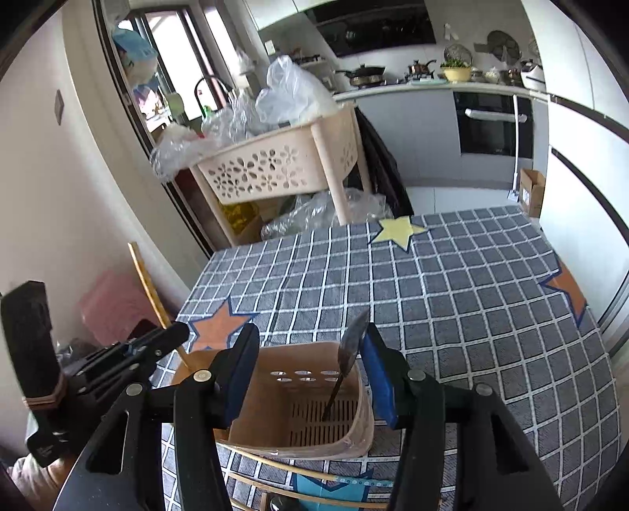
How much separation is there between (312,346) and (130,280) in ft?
3.318

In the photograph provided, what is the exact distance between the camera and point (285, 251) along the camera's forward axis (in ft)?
1.647

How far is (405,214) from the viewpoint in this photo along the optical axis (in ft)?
1.964

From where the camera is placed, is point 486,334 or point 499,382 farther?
point 486,334

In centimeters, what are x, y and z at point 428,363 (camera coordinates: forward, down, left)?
(23.8, 10.9, -13.9)

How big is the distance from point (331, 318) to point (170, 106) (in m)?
1.303

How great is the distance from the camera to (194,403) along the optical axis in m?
0.061

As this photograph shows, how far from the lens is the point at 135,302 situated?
81.8cm

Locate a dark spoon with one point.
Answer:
(350, 346)

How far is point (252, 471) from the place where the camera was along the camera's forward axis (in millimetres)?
197

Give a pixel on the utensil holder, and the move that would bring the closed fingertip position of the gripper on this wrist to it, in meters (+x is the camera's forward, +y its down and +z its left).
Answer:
(311, 413), offset (0.104, 0.123, -0.003)

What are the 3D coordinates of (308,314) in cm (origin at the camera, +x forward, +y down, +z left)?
(35.5, 6.8, -0.1)

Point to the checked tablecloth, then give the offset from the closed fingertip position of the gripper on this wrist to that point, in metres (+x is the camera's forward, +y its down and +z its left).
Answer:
(452, 299), offset (0.157, 0.005, -0.197)

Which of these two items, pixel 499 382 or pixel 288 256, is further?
pixel 288 256

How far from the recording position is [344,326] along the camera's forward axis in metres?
0.317

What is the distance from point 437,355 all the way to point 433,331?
0.035 metres

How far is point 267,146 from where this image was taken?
42.5 centimetres

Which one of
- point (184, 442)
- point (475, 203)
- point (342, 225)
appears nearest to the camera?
point (184, 442)

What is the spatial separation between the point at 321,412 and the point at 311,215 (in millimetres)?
390

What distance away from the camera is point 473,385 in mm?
195
